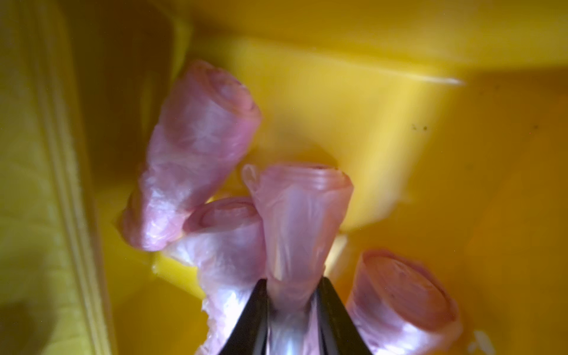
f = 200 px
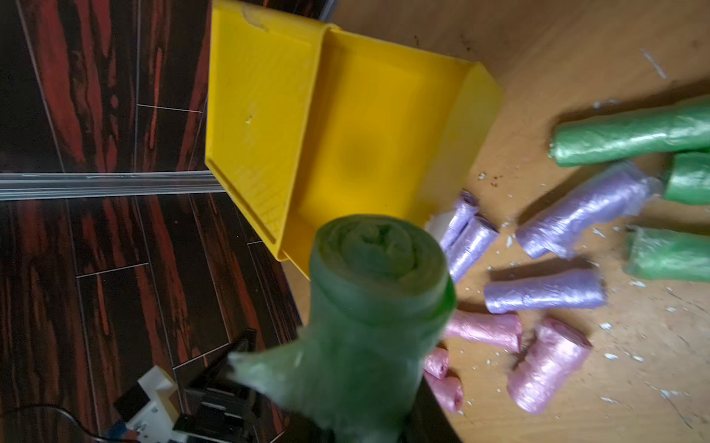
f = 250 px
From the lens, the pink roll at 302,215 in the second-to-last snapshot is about 74 mm away.
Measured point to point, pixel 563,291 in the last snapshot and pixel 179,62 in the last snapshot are 648 mm apart.
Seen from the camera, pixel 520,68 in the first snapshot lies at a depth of 64 mm.
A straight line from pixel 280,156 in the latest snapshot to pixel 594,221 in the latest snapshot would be 290 mm long.
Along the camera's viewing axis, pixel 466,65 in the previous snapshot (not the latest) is 70 mm out.
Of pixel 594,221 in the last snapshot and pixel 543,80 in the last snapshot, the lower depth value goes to pixel 594,221 in the last snapshot.
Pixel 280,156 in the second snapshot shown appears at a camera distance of 218 mm.
